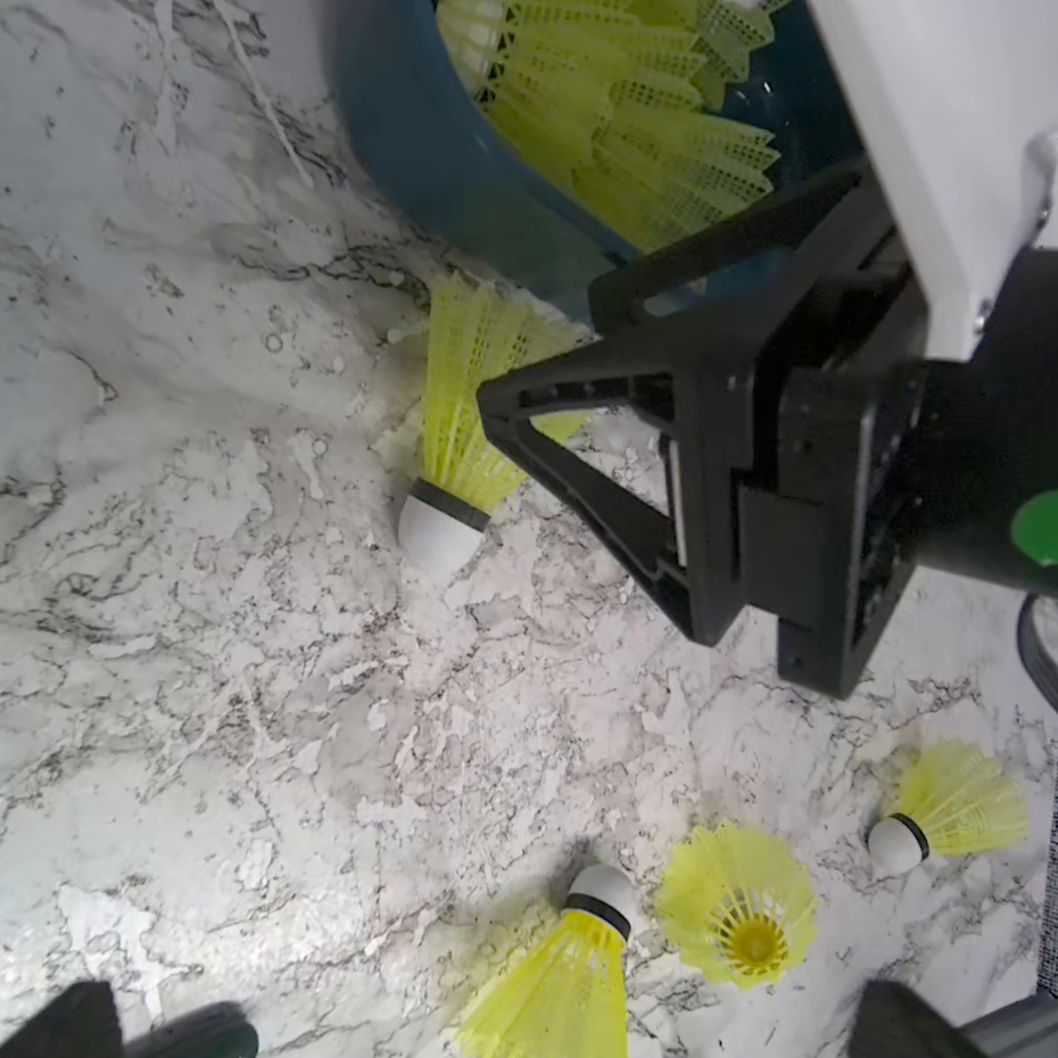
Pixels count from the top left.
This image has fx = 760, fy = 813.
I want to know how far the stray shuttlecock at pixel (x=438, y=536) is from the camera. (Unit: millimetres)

about 228 mm

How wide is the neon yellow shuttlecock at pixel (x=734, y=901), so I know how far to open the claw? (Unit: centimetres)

about 7.3 cm

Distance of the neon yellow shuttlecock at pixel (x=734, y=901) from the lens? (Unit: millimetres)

about 333 mm

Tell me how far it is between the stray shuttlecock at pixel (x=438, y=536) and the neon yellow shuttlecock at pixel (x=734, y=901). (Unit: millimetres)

about 216 mm

